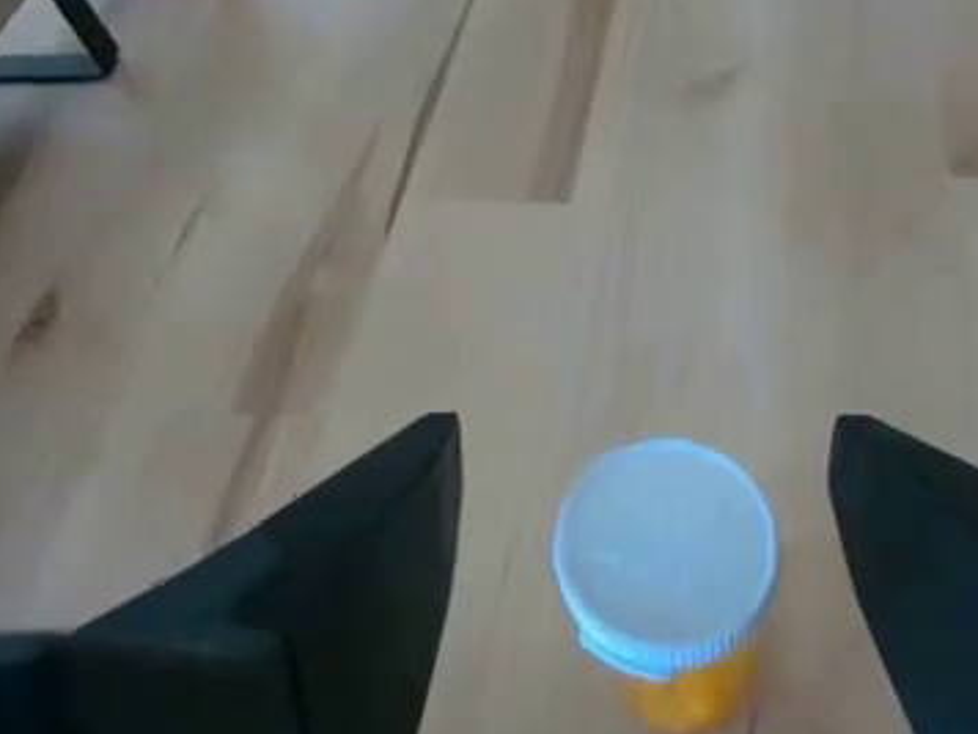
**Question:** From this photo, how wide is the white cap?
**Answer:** 0.026 m

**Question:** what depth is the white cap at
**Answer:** 0.103 m

